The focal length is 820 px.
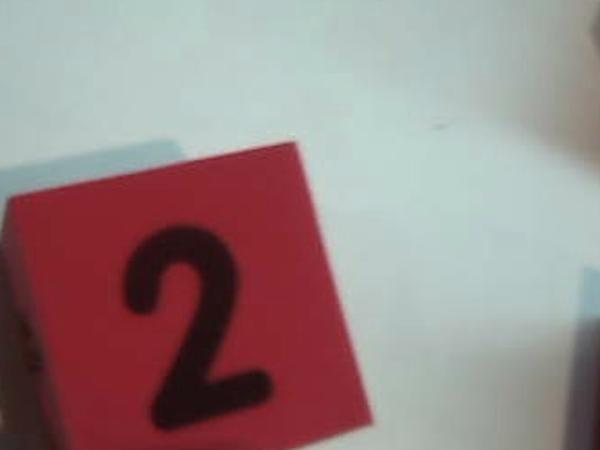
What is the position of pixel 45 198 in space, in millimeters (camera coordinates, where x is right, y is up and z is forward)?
(-39, 4, 124)

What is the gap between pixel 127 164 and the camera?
0.182 meters

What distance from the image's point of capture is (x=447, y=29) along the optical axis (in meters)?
0.222

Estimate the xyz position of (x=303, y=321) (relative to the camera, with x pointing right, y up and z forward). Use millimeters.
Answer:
(1, -16, 137)

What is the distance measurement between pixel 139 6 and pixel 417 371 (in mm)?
109

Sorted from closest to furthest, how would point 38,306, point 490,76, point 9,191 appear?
point 38,306 → point 9,191 → point 490,76

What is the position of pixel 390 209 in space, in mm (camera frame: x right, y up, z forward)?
(22, 4, 206)

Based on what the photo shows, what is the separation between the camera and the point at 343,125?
20.5cm

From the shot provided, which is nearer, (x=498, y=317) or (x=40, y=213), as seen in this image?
(x=40, y=213)

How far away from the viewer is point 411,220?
0.208 meters

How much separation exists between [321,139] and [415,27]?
0.042 meters

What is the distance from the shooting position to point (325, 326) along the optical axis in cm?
13.8

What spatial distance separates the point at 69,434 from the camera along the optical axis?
11.9 cm

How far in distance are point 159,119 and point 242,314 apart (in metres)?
0.071

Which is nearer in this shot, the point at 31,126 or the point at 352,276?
the point at 31,126

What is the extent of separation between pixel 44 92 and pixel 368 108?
0.261 feet

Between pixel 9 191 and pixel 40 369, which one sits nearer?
pixel 40 369

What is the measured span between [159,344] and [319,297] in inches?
1.14

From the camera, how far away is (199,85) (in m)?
0.192

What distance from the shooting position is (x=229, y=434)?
0.128 metres

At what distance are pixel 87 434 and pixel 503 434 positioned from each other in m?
0.121

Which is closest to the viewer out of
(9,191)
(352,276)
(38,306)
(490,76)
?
(38,306)

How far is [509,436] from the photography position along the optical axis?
20.7 cm
